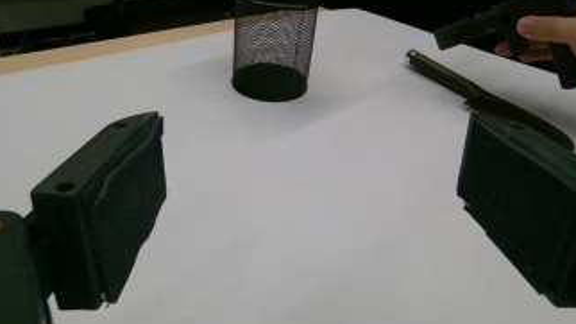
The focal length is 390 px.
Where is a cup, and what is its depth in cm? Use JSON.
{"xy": [276, 6], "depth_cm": 34.1}
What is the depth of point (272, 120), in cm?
36.7
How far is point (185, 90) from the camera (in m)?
0.40
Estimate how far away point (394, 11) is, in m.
1.44
